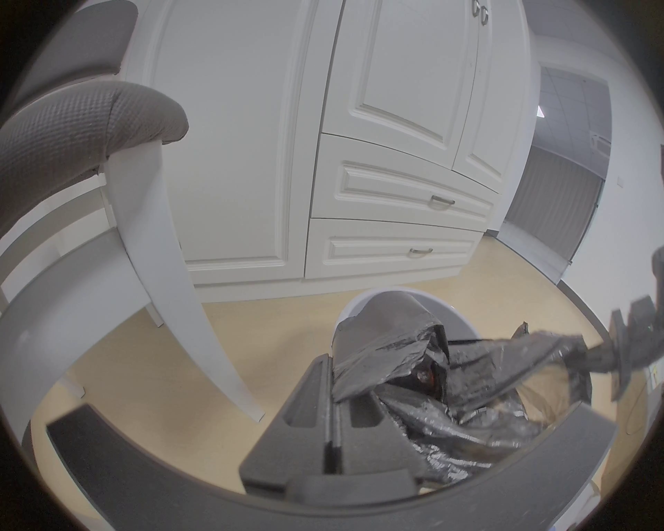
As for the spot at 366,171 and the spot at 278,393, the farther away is the spot at 366,171.
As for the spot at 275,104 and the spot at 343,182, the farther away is the spot at 343,182.
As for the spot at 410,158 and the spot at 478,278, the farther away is the spot at 478,278.
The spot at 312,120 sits 0.279 m from the camera.
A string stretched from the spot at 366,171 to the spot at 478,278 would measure 0.925 m.
